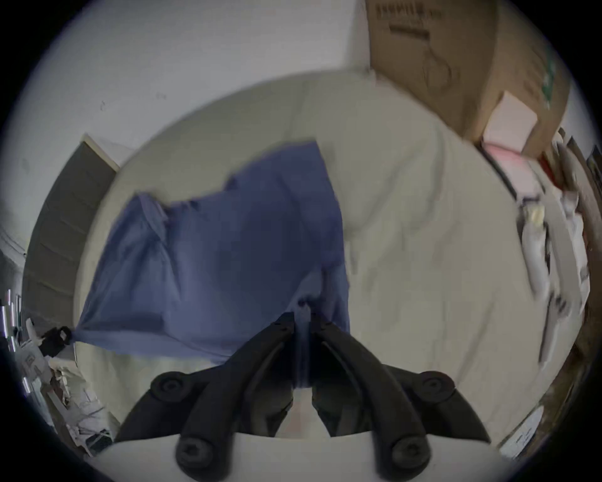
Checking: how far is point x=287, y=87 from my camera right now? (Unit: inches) 15.3 in.
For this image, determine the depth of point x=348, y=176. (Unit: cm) 21.5 cm.
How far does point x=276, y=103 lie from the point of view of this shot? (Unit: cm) 34.7 cm.
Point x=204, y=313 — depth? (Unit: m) 0.180 m.
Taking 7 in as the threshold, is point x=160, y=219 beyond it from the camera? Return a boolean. True
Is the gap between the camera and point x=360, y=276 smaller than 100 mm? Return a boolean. False
